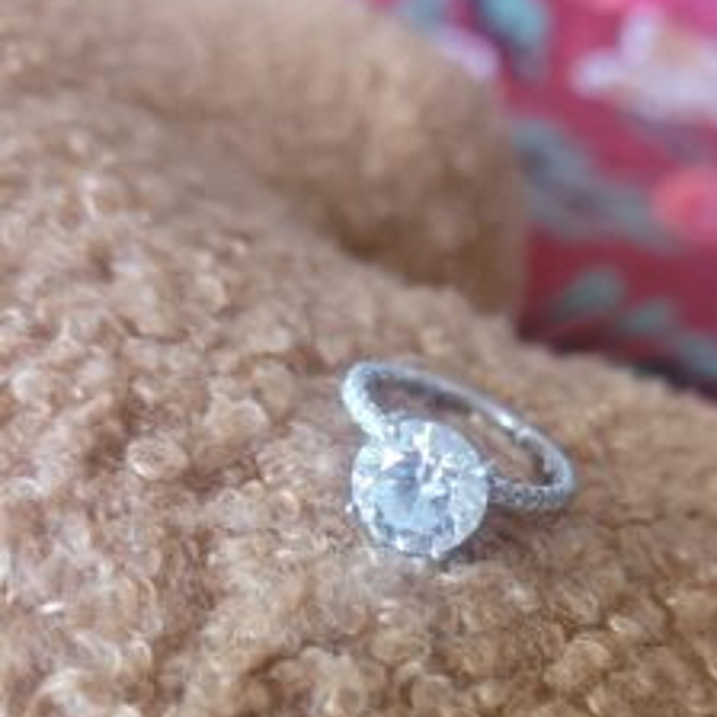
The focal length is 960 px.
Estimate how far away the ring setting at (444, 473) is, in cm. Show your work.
Edges: (349, 476), (575, 475)
Real span ~ 1.7 cm
Span in pixels = sqrt((575 - 349)**2 + (476 - 475)**2) = 226 px
Distance = focal length * real span / span in pixels = 960 * 1.7 / 226 = 7.2 cm
